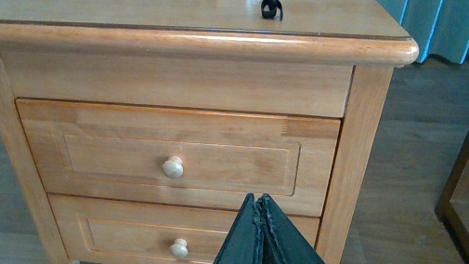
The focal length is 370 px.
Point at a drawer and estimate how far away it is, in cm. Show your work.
Pixel: (108, 151)
Edges: (29, 143), (330, 168)
Size in pixels = √((330 − 29)² + (168 − 143)²) = 302 px
Physical size ≈ 37.0 cm
Distance from the camera = focal length × physical size ÷ size in pixels = 370 × 37.0 ÷ 302 = 45.3 cm
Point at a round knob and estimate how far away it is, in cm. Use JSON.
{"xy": [174, 165], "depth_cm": 43.0}
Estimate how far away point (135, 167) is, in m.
0.463
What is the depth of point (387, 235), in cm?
76.5
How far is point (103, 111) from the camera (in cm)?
42.3
